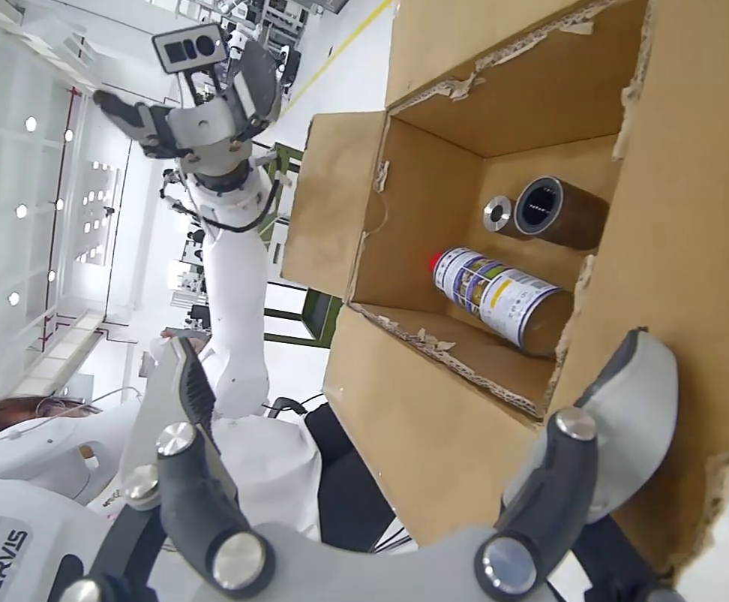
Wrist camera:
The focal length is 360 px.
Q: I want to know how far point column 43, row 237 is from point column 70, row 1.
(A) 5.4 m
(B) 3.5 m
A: (B)
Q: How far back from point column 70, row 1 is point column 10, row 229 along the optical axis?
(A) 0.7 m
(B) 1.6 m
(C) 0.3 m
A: (A)
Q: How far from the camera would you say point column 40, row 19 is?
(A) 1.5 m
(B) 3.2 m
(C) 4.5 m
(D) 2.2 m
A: (C)
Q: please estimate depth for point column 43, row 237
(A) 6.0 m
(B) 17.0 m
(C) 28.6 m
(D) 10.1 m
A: (A)
